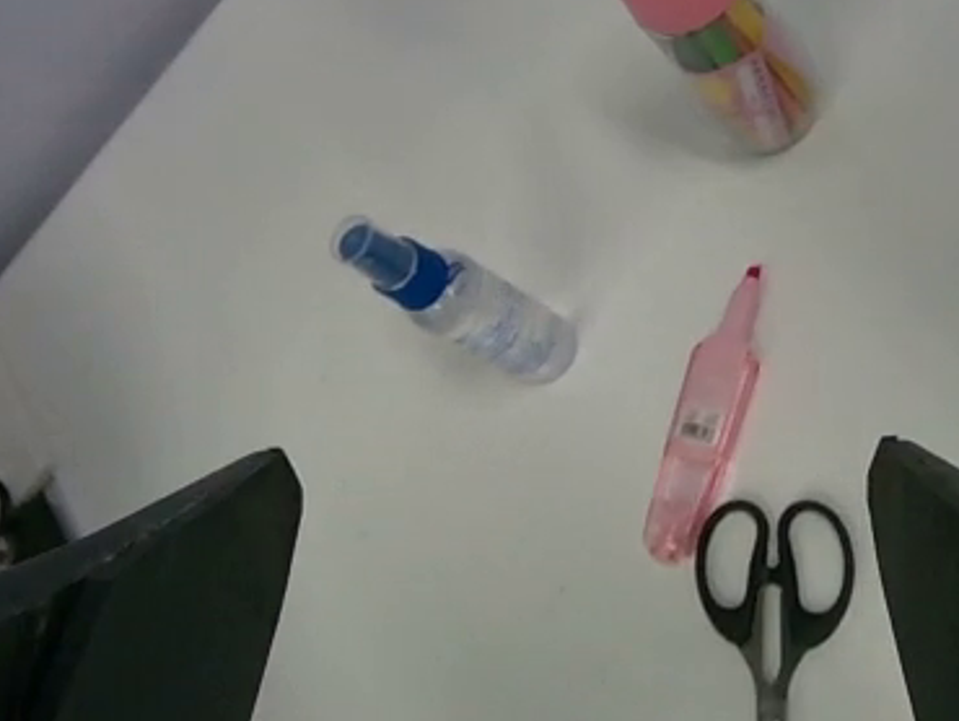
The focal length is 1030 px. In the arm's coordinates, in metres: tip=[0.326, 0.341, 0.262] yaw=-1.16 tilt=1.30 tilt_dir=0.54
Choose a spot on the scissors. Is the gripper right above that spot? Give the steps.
Scissors: pixel (773, 605)
Going straight down, the gripper lands at: (901, 637)
Gap right in the image ~ -0.043 m
Gap up in the image ~ 0.013 m
Image right, in the arm's axes = (cos(yaw), sin(yaw)) = (cos(-1.16), sin(-1.16)) = (0.399, -0.917)
Image up, in the arm's axes = (-sin(yaw), cos(yaw)) = (0.917, 0.399)
Move = gap right * image right + gap up * image up = -0.043 * (0.399, -0.917) + 0.013 * (0.917, 0.399) = (-0.005, 0.045) m
Target = tip + move = (0.326, 0.341) + (-0.005, 0.045) = (0.321, 0.386) m
Length of the move = sqrt((-0.005)**2 + 0.045**2) = 0.045 m
Lined up (within 0.02 m)? 0.045 >= 0.02, so no
